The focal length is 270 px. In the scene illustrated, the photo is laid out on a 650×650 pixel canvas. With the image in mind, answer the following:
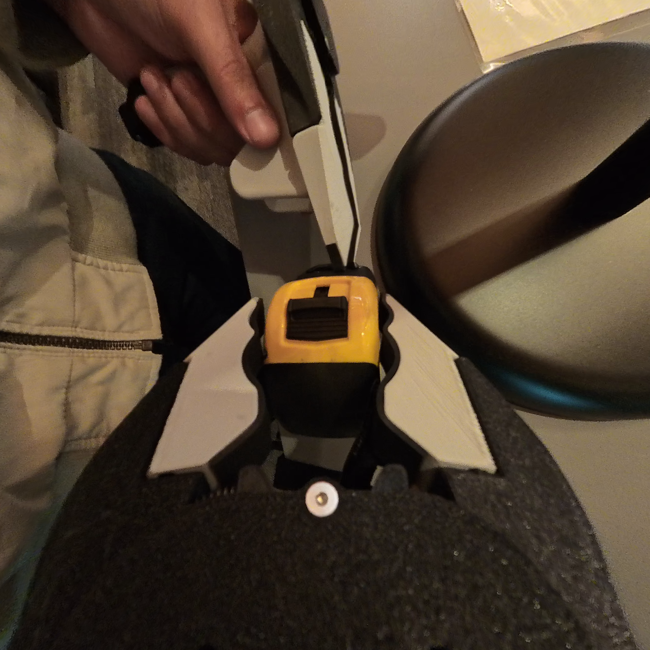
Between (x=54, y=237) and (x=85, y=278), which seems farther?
(x=85, y=278)

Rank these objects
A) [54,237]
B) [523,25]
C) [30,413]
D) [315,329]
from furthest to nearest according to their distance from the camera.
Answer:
[523,25] > [54,237] > [30,413] > [315,329]

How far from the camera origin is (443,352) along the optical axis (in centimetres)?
9.3

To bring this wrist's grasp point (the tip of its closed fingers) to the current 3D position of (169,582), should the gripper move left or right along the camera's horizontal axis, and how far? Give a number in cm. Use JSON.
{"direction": "left", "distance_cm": 2.3}

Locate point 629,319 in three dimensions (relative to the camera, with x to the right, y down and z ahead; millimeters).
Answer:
(158, -3, 142)

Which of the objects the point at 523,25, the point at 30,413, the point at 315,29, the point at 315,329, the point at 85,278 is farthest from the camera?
the point at 523,25

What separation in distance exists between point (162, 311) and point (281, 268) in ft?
0.48

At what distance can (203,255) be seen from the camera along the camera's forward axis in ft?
1.11

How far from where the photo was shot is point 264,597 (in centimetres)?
4.0

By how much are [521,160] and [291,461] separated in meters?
0.24

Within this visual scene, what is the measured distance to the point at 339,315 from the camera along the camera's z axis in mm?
105

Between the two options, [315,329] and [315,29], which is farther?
[315,29]

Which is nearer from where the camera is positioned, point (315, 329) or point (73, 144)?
point (315, 329)

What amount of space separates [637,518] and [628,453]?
3.3cm

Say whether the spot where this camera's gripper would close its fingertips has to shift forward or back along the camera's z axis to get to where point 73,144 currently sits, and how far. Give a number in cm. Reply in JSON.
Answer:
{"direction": "forward", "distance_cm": 7.5}

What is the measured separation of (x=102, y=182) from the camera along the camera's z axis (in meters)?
0.23

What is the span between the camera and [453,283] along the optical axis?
0.16 meters

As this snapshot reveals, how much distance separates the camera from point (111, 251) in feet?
0.73

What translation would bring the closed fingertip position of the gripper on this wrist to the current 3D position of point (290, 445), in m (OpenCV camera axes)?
(-0.023, 0.099, 0.039)

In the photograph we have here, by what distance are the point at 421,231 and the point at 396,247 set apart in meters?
0.02

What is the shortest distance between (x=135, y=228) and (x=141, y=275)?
5.7 centimetres

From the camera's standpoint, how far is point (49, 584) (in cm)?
4.5

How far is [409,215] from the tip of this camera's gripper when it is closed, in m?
0.08

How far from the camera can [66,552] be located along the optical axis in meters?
0.05

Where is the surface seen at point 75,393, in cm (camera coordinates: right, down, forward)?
(-16.2, 4.5, 17.7)

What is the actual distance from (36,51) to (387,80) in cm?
23.8

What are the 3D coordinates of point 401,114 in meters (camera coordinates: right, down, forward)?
(0.063, -0.172, 0.223)
